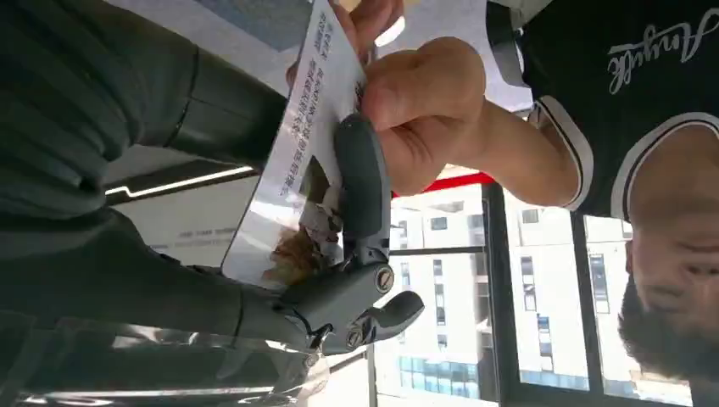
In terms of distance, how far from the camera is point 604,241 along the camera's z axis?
8.785 ft

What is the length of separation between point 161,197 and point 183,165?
378 mm

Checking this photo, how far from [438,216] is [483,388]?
4.831 ft

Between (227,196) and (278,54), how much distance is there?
1.51m

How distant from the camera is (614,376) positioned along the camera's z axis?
8.203 feet

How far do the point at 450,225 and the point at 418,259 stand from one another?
1.422ft

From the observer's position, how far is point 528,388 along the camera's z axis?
2.71 m

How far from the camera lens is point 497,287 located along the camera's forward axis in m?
2.89

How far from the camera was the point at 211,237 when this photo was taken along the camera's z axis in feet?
10.00

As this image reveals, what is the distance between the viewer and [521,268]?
2.90m

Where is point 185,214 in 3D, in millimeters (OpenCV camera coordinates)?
(-1541, 77, 3222)

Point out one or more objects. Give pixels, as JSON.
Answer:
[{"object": "card", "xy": [299, 162]}]

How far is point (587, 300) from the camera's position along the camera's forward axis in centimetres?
265.4

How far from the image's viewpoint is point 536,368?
272.9cm

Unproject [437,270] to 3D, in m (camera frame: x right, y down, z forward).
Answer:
(0.689, 0.580, 3.287)
